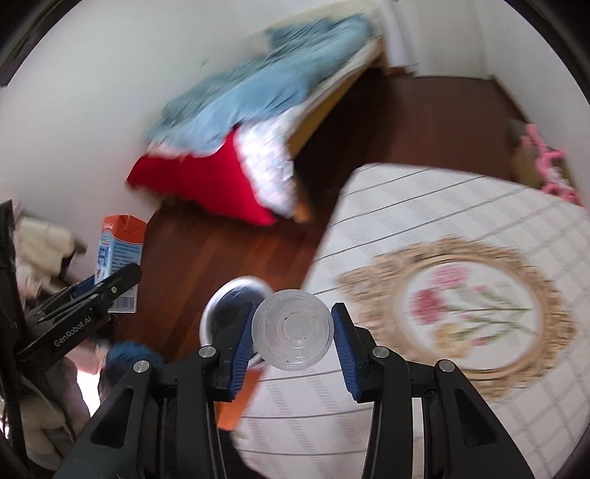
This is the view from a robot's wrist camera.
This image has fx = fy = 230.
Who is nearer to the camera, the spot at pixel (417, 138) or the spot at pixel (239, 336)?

spot at pixel (239, 336)

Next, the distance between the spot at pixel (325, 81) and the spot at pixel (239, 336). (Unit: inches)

39.5

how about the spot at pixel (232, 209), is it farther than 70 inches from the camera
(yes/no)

No.

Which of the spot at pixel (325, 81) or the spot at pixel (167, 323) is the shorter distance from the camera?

spot at pixel (325, 81)

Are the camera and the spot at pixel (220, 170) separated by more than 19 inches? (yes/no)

Yes.

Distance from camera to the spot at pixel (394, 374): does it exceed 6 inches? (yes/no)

No.

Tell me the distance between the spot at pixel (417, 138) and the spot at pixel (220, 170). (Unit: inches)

41.3

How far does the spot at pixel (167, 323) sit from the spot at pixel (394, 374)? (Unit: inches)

49.7

